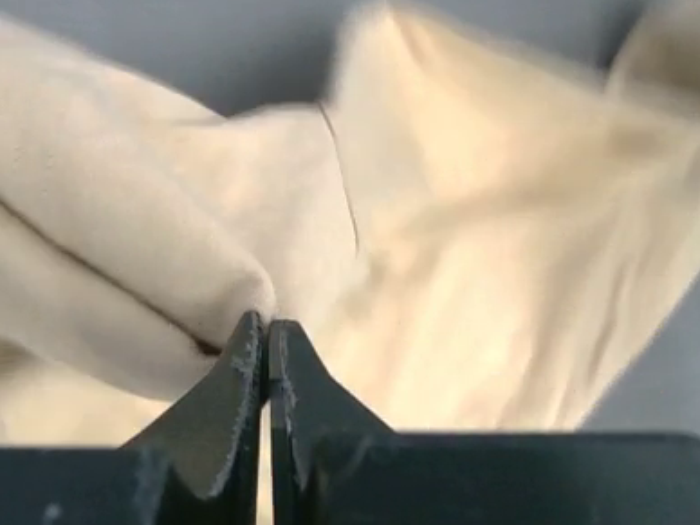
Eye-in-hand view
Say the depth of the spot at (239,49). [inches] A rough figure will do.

13 inches

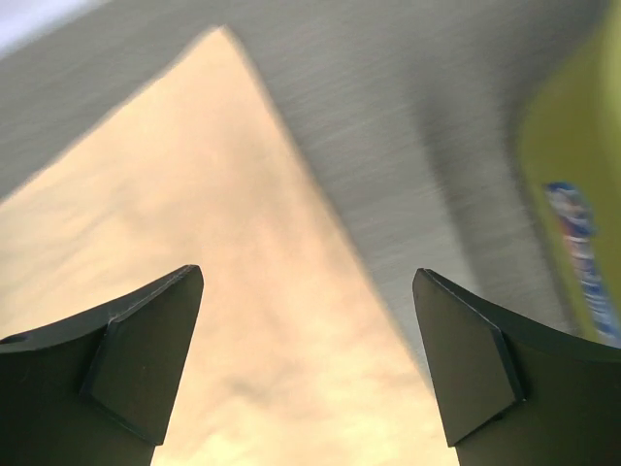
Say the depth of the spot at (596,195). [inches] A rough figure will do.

8 inches

